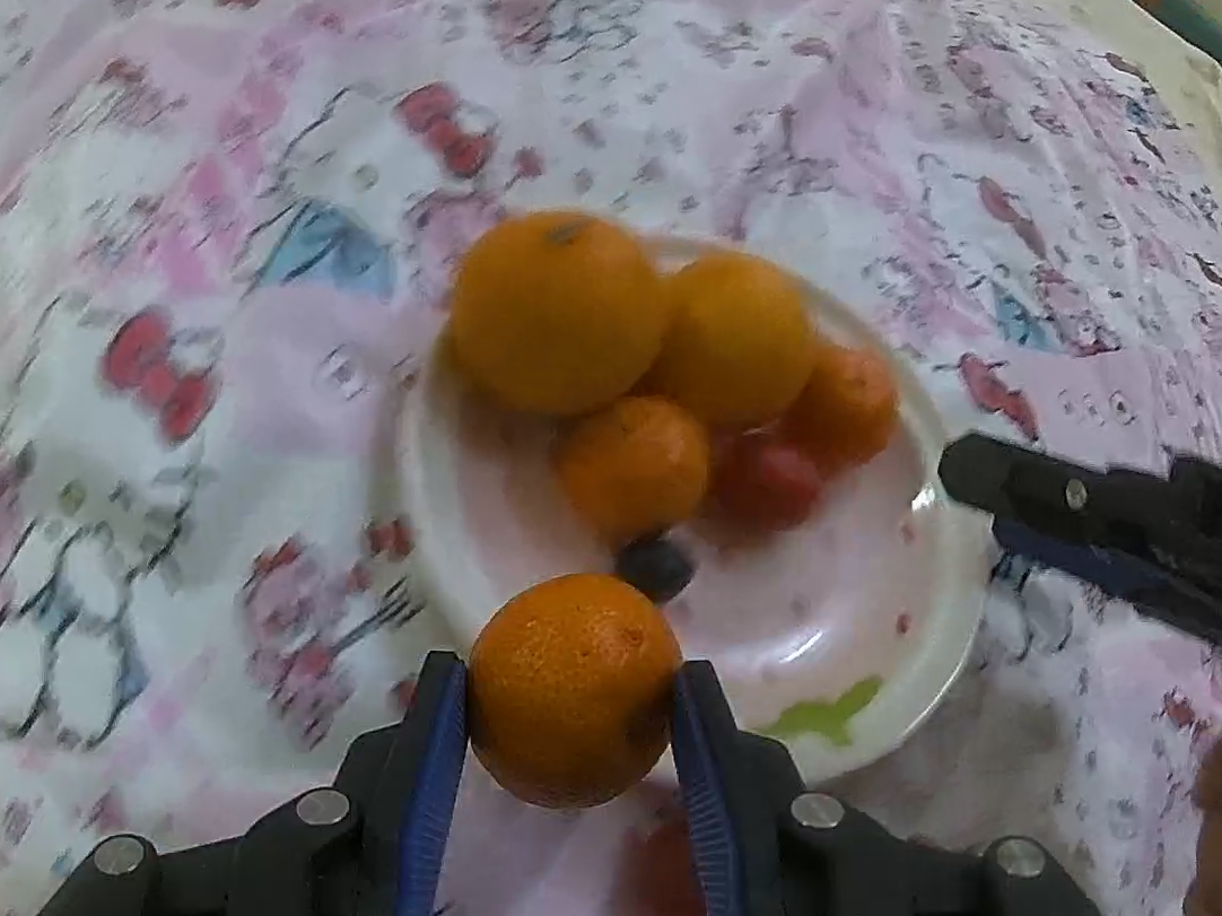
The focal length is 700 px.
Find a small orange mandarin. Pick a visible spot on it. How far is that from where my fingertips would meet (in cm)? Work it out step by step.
Where the fingertips would meet: pixel (565, 684), depth ~ 13.1 cm
Small orange mandarin: pixel (572, 691), depth ~ 11.0 cm
Ahead = object depth - fingertip depth = 11.0 - 13.1 = -2.1 cm
Right of the fingertips ~ 0.1 cm
Down from the fingertips ~ -0.4 cm
Distance = sqrt(ahead**2 + right**2 + down**2) = sqrt((-2.1)**2 + 0.1**2 + (-0.4)**2) = 2.1 cm
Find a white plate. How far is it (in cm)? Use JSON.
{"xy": [786, 612], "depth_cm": 21.8}
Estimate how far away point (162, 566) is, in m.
0.17
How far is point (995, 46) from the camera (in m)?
0.42
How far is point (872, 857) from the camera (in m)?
0.06
